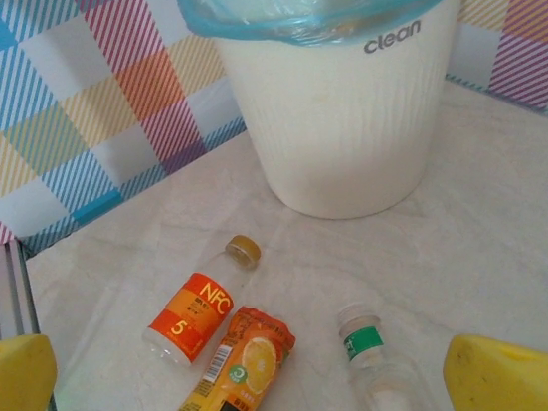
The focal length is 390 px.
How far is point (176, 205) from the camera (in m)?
0.59
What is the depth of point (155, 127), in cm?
65.1
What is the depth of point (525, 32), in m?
0.52
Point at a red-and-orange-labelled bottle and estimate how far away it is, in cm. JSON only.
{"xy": [181, 331], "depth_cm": 37.5}
